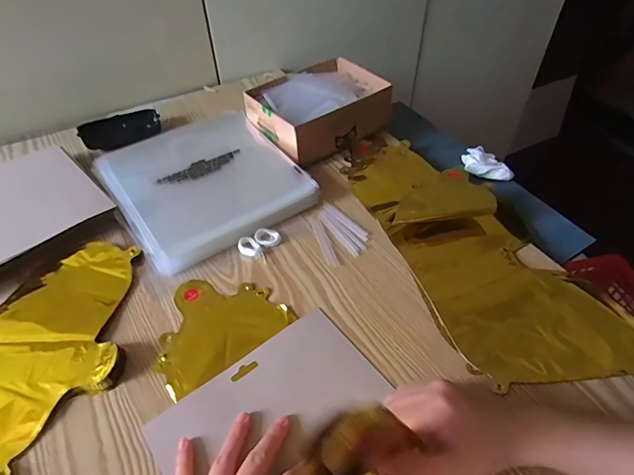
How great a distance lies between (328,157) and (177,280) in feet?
0.942

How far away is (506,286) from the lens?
462 mm

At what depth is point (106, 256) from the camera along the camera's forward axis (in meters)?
0.501

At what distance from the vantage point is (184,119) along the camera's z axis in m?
0.708

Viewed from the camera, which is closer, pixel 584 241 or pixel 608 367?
pixel 608 367

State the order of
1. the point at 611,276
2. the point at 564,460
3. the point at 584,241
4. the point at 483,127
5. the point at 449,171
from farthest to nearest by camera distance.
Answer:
the point at 483,127, the point at 611,276, the point at 449,171, the point at 584,241, the point at 564,460

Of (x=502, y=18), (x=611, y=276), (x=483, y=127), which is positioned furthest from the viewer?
(x=483, y=127)

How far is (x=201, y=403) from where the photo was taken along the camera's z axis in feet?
1.286

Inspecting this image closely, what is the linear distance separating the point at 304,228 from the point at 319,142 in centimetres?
14.0

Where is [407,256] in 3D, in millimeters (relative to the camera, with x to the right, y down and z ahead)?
(107, 22, 501)

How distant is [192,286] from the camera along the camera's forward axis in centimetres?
48.1

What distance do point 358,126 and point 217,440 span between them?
45.1cm

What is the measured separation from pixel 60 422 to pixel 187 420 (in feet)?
0.360

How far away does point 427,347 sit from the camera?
42.5 centimetres

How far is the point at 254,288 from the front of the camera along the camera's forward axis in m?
0.475

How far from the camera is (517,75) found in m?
1.378

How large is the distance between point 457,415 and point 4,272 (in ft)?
1.648

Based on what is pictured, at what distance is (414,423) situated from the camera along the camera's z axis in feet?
0.992

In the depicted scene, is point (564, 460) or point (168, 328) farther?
point (168, 328)

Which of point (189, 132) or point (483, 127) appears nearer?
point (189, 132)

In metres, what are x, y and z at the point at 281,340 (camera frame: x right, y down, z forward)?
(-0.035, 0.101, 0.429)

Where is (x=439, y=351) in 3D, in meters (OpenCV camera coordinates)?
(0.122, 0.113, 0.422)

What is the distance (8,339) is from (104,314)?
87 mm
